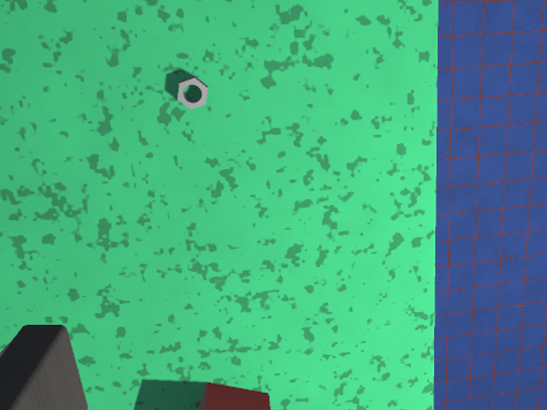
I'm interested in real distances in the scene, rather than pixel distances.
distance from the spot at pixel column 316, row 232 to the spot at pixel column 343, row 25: 13.1 cm
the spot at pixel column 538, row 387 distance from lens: 125.7 cm
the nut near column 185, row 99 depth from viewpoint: 37.8 cm
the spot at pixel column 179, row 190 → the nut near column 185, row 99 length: 5.8 cm
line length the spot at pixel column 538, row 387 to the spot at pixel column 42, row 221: 115.7 cm
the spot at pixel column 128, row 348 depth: 43.7 cm
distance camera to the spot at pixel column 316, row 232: 41.9 cm
